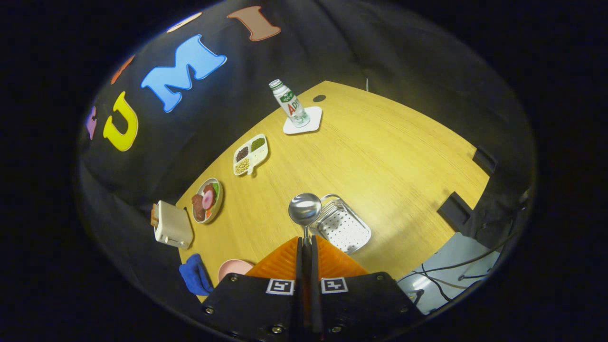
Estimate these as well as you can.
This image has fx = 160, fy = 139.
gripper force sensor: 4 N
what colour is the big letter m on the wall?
the letter m is blue.

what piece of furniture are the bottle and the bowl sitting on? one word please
table

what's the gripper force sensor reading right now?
the gripper force sensor reads 4 N.

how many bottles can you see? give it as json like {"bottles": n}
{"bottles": 1}

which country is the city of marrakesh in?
morocco

Is the spot located at (x=233, y=268) at a shallower depth than the spot at (x=213, y=180)?
Yes.

camera to the table located at (x=379, y=156) distance pls
Measure in metres.
I'd say 0.333 m.

Hey, which is nearer the camera, the spot at (x=337, y=71) or the spot at (x=330, y=208)?
Looks like the spot at (x=330, y=208).

